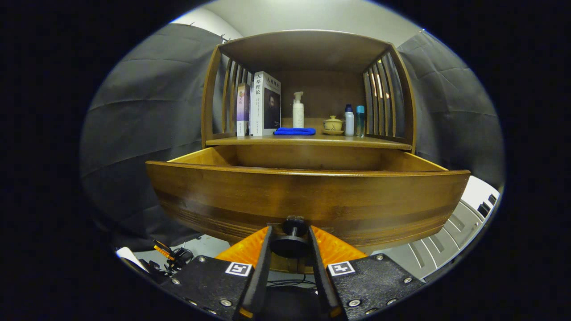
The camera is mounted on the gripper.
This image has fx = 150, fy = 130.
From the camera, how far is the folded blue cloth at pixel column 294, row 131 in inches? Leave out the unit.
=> 19.8
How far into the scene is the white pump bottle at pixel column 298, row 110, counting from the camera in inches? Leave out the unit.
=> 20.6
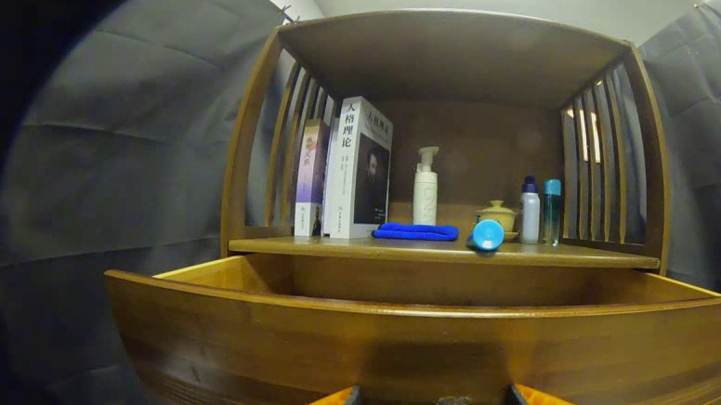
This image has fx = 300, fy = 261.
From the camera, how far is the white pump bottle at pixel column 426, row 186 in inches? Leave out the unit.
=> 21.8
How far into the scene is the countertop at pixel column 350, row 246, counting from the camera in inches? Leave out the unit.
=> 12.6
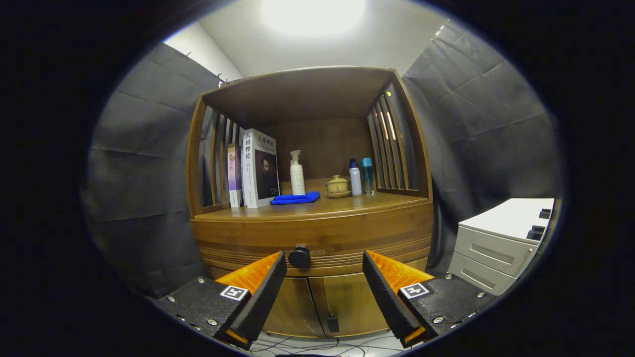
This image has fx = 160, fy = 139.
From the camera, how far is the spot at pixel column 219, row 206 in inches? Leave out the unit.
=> 13.5
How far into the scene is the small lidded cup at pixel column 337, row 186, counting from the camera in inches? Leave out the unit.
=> 16.6
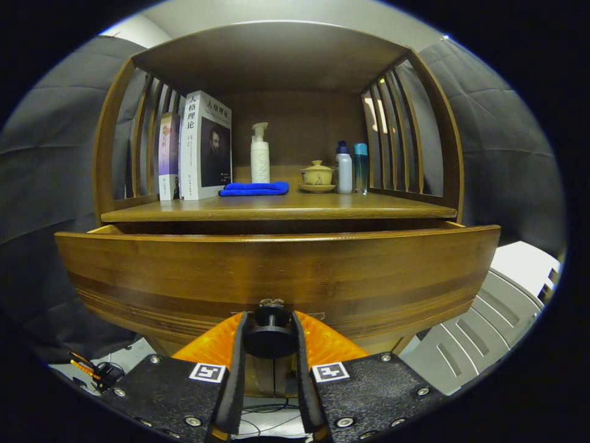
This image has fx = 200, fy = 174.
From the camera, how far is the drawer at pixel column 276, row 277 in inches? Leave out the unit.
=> 5.4
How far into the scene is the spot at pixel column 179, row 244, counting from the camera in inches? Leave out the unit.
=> 5.0
